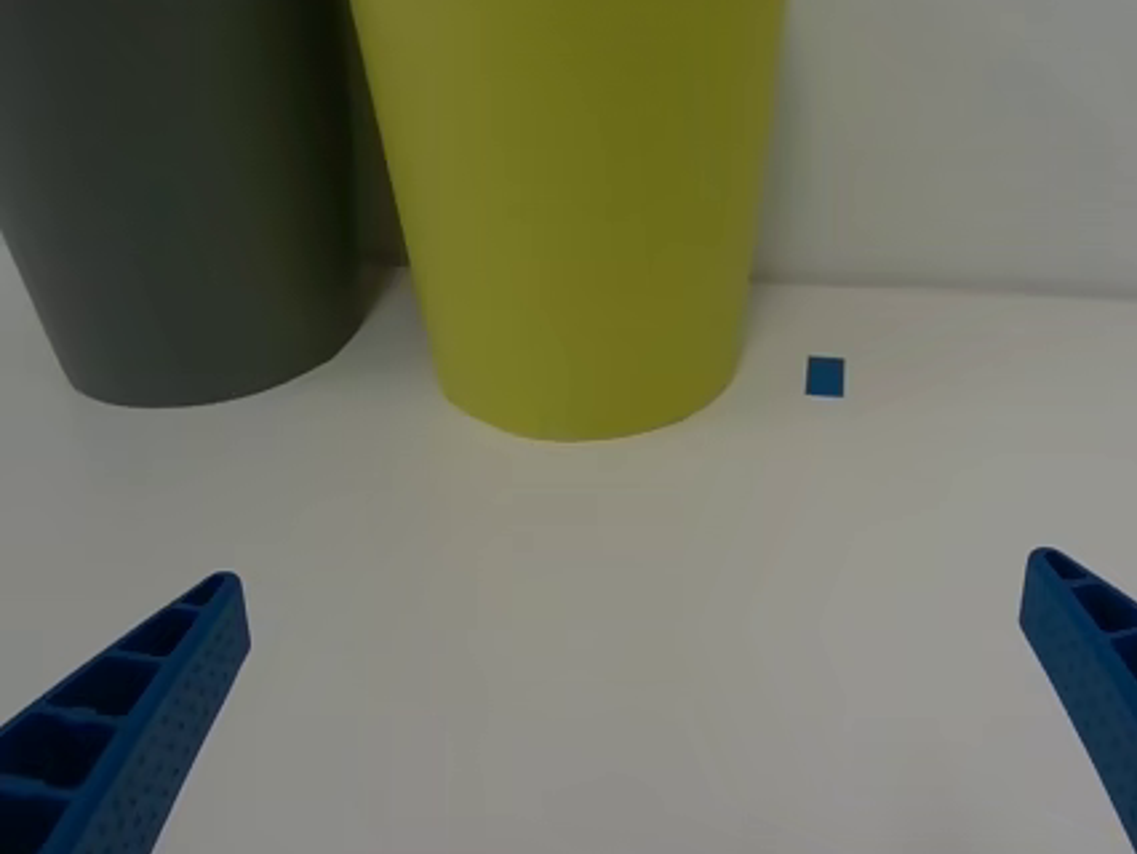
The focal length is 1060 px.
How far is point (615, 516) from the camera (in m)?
0.44
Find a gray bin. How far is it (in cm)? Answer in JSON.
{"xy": [174, 185], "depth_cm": 45.4}
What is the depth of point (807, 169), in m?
0.60
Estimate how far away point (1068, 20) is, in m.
0.54
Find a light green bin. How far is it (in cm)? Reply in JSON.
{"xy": [572, 185], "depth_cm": 41.8}
